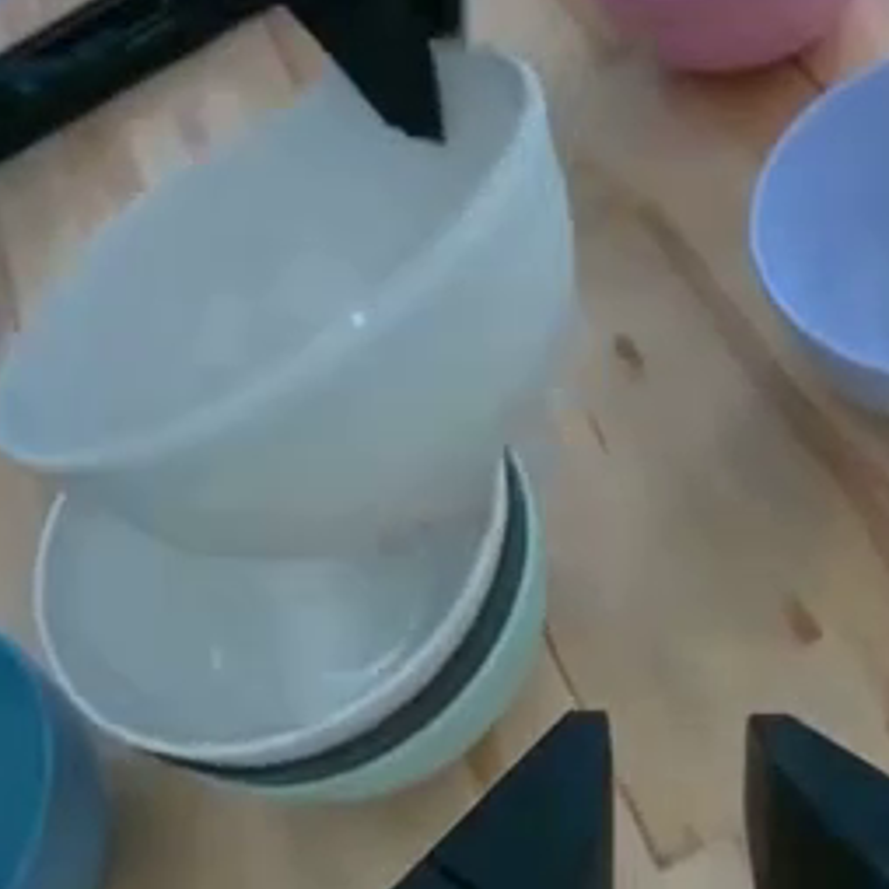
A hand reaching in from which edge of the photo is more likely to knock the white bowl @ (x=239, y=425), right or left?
left
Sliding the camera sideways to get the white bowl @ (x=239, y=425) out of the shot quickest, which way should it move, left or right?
right
